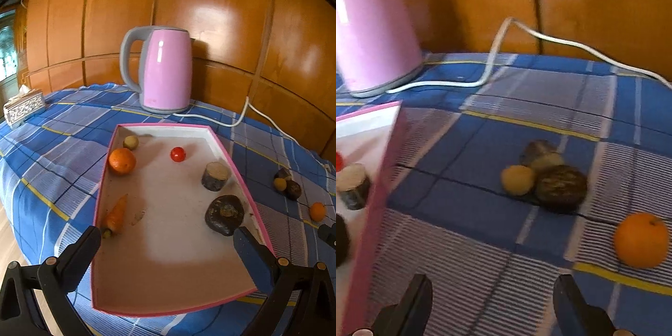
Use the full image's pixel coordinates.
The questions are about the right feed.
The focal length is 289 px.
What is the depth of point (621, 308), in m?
0.17
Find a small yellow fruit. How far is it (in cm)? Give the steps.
Location: (518, 180)
Edge pixels: (500, 180), (534, 180)
Span in the image = 534 − 500 = 34 px
Physical span ≈ 2.7 cm
Distance from the camera = focal length × physical span ÷ span in the image = 289 × 2.7 ÷ 34 = 23.0 cm
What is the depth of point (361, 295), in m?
0.17
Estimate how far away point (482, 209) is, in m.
0.24
